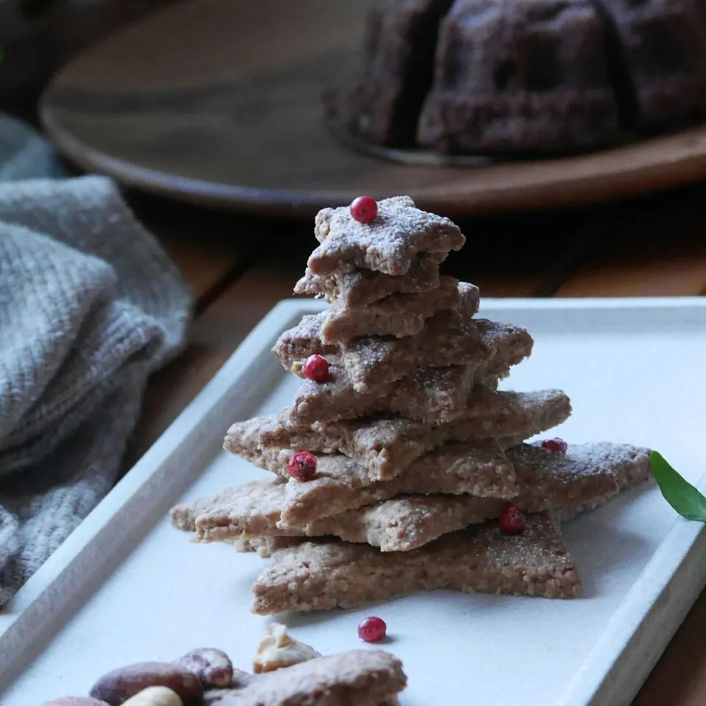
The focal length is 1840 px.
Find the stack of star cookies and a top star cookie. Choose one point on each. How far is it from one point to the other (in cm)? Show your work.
Stack of star cookies: pixel (407, 439), depth ≈ 36.1 cm
Top star cookie: pixel (381, 237), depth ≈ 35.3 cm
Difference across the image ≈ 3.9 cm
Depth difference = 36.1 − 35.3 = 0.8 cm
Straight-line distance = √(difference across the image² + depth difference²) = √(3.9² + 0.8²) = 4.0 cm
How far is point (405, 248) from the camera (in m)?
0.351
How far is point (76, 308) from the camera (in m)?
0.440
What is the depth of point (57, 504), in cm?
40.7
